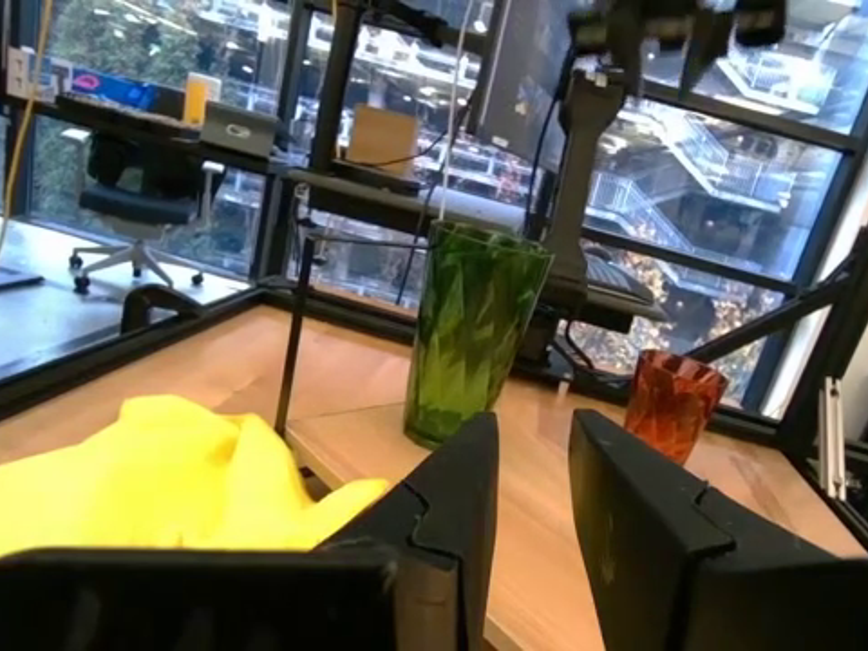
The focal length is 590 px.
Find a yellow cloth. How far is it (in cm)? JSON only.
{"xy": [179, 480], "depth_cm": 33.0}
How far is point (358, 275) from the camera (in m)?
2.16
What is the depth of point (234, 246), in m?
2.53
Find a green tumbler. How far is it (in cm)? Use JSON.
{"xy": [485, 277], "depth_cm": 40.3}
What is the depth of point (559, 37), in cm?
128.9
